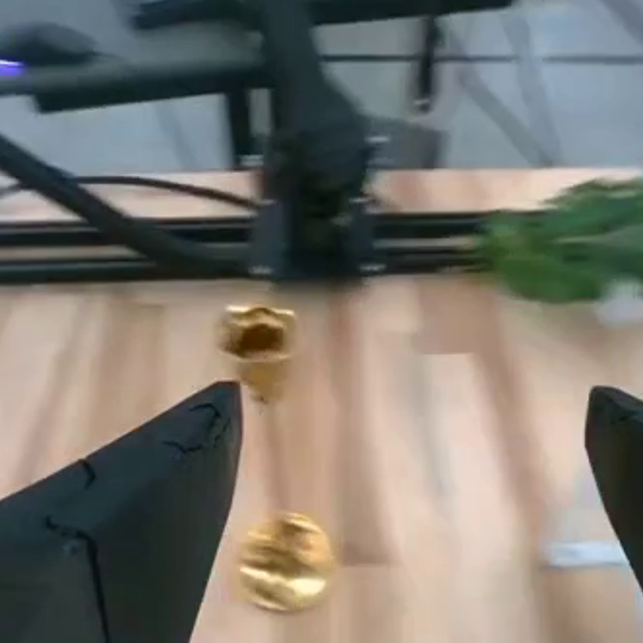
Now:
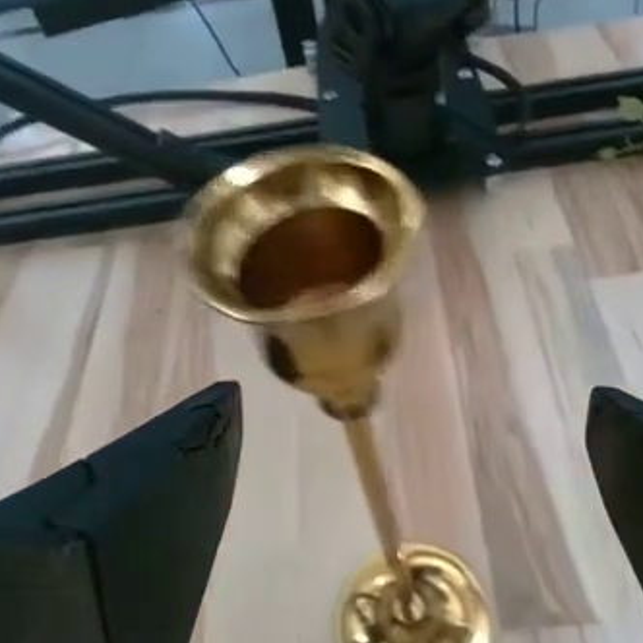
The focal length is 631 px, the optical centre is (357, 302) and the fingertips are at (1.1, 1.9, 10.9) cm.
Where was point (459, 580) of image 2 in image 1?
[315, 535]
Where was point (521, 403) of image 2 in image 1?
[372, 429]
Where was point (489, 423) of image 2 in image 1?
[348, 439]
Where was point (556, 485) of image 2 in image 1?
[387, 481]
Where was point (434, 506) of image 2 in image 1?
[305, 488]
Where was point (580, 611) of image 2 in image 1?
[391, 557]
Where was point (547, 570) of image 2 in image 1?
[375, 531]
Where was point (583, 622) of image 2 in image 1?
[392, 564]
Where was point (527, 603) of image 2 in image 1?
[357, 551]
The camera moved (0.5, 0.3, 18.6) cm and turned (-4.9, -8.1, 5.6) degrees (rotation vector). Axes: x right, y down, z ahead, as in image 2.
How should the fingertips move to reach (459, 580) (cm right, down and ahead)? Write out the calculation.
Match in image 1: (315, 535)
Lens distortion: small
With the camera's turn undone = (315, 535) rotated by (4.9, 8.1, -5.6) degrees = (424, 475)
Disparity in y = 475 − 580 = -105 px
Pixels from centre = 475 − 302 = 173 px
Depth = (focal length × move down − pixels from centre × move ahead) ÷ disparity = (631 × 0.3 − 173 × 18.6) ÷ (-105) = (189.3 − 3217.8) ÷ (-105) = -3028.5 ÷ (-105) = 28.8 cm
Right of the camera = (x − centre x) × depth ÷ focal length = (459 − 357) × 28.8 ÷ 631 = 4.7 cm
Down from the camera = (y − centre y) × depth ÷ focal length = (580 − 302) × 28.8 ÷ 631 = 12.7 cm
From the fingertips = (right, down, depth) − fingertips = (4.7, 12.7, 28.8) − (1.1, 1.9, 10.9) = (3.6, 10.8, 17.9) cm
Between the fingers? no
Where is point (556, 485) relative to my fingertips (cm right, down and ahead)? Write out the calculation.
Match in image 1: (387, 481)
Lens distortion: small
With the camera's turn undone = (387, 481) rotated by (4.9, 8.1, -5.6) degrees = (491, 419)
Disparity in y = 419 − 485 = -66 px
Pixels from centre = 419 − 302 = 117 px
Depth = (focal length × move down − pixels from centre × move ahead) ÷ disparity = (631 × 0.3 − 117 × 18.6) ÷ (-66) = (189.3 − 2176.2) ÷ (-66) = -1986.9 ÷ (-66) = 30.1 cm
Right of the camera = (x − centre x) × depth ÷ focal length = (556 − 357) × 30.1 ÷ 631 = 9.5 cm
Down from the camera = (y − centre y) × depth ÷ focal length = (485 − 302) × 30.1 ÷ 631 = 8.7 cm
From the fingertips = (right, down, depth) − fingertips = (9.5, 8.7, 30.1) − (1.1, 1.9, 10.9) = (8.4, 6.8, 19.2) cm
Between the fingers? no
